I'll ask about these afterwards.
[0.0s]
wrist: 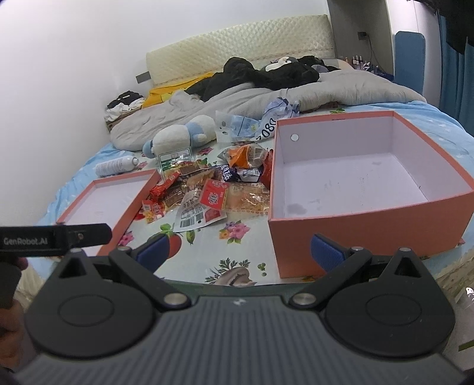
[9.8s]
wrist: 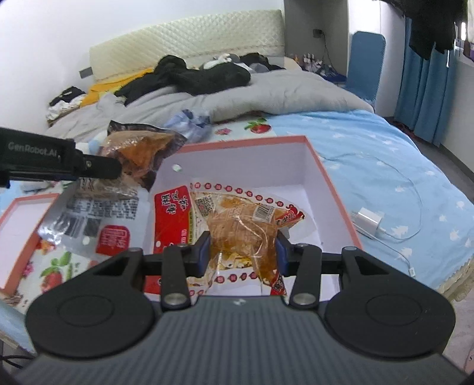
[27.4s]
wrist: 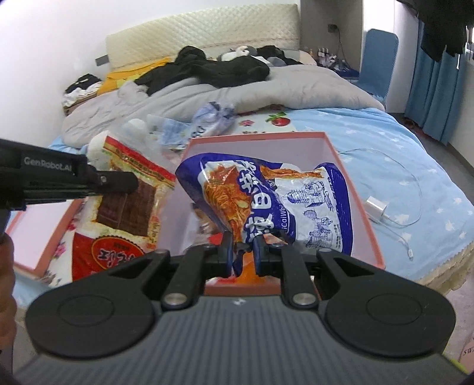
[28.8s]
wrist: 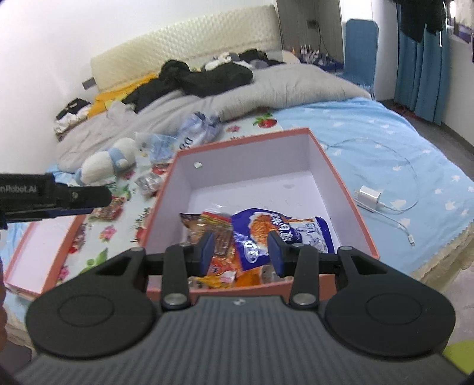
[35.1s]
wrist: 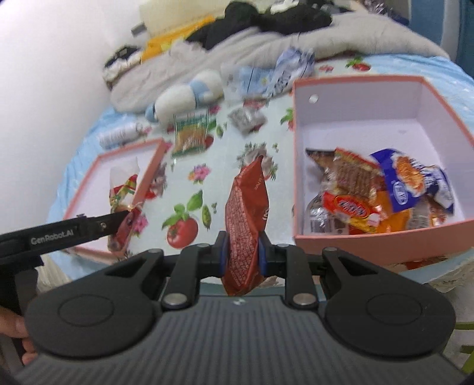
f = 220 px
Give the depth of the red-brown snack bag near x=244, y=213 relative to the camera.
134 mm from the camera.

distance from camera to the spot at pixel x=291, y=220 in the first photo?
The camera is 221 mm from the spot at pixel x=291, y=220 in the first photo.

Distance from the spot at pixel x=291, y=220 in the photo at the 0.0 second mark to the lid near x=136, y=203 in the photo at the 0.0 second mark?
Estimated: 429 mm.

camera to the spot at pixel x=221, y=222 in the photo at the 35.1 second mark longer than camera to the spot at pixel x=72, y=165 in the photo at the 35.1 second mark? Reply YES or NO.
NO.

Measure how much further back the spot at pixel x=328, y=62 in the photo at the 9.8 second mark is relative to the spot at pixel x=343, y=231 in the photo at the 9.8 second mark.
About 1452 mm further away.

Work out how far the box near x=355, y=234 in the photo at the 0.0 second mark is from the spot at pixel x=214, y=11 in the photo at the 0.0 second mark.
Best guess: 2218 mm.

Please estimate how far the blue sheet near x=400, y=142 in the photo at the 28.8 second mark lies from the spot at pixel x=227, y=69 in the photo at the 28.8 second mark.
That's roughly 806 mm.

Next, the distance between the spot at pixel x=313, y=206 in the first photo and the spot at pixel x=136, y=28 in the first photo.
It's about 2394 mm.

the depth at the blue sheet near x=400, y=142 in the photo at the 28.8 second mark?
The depth is 530 mm.

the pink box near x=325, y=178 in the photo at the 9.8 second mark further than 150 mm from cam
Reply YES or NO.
YES.

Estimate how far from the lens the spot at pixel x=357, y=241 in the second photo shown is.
I'd estimate 197 mm.

